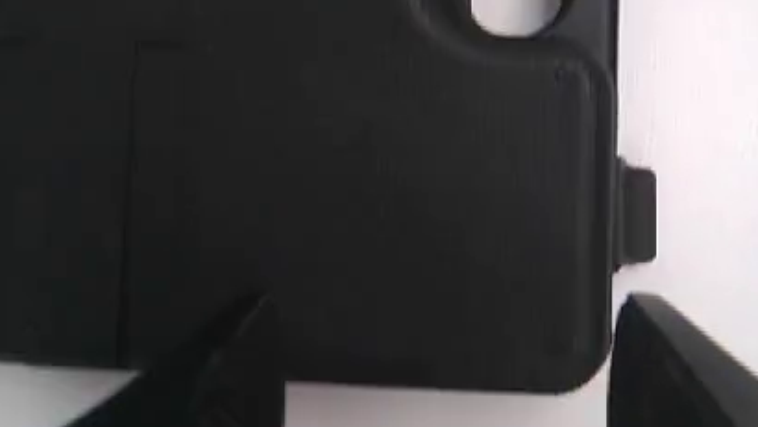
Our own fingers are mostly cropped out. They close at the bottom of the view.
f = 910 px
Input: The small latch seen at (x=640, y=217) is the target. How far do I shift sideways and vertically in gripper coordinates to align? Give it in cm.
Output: Aligning the claw with the small latch seen at (x=640, y=217) in gripper coordinates takes 5.6 centimetres to the right and 3.0 centimetres down.
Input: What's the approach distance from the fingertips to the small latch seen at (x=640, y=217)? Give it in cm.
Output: The axial distance from the jaws to the small latch seen at (x=640, y=217) is 12.6 centimetres.
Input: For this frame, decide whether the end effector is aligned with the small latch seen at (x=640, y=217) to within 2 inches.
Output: Nope
